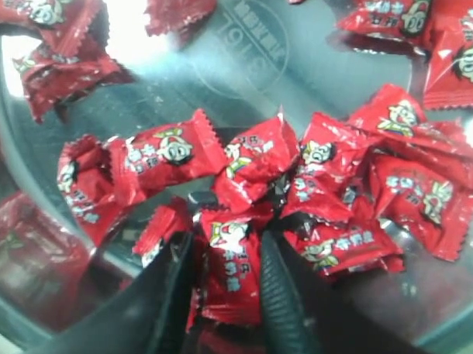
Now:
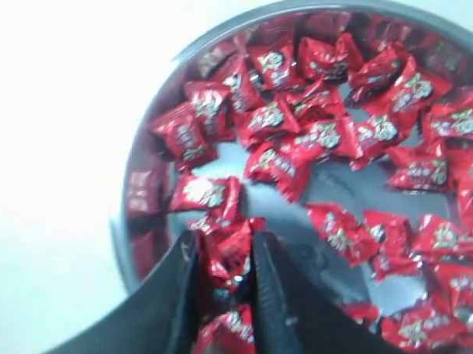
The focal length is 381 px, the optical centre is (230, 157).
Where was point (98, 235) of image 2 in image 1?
out of view
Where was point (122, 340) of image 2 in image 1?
on the gripper
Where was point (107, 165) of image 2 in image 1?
out of view
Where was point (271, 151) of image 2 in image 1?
out of view
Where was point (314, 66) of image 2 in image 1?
out of view
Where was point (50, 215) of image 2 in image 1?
out of view
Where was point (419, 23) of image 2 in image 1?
out of view
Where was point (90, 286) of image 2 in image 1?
out of view
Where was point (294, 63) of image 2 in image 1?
out of view
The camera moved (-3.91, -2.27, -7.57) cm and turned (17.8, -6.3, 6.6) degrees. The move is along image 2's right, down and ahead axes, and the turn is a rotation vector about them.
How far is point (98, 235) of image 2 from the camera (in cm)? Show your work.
Same point in image 1: out of view, so can't triangulate
Depth by eye ≈ 25.7 cm
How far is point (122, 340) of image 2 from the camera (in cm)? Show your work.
Same point in image 1: it moves with the camera, so can't triangulate
Depth by eye ≈ 6.3 cm
